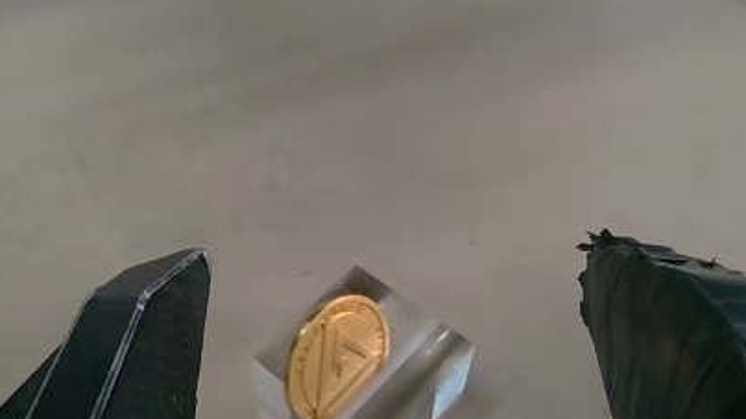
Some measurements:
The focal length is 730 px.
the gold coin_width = 1.3 cm
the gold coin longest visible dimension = 2.1 cm
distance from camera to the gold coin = 11.7 cm
